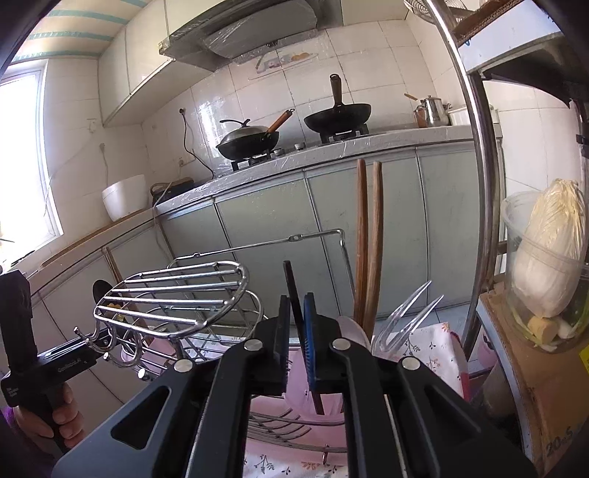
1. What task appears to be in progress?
Handling utensils at a dish rack
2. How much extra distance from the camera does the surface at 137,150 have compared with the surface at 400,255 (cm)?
about 61.8 cm
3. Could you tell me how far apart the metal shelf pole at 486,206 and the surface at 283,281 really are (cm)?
about 83.9 cm
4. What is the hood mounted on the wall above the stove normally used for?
It is normally used to draw away smoke, steam and odours produced during cooking.
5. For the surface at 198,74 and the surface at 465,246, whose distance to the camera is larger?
the surface at 198,74
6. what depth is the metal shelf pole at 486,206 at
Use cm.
about 25.0 cm
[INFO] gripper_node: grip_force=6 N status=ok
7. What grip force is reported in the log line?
The reported grip force is 6 N.
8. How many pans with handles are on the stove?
There are two pans on the stove.
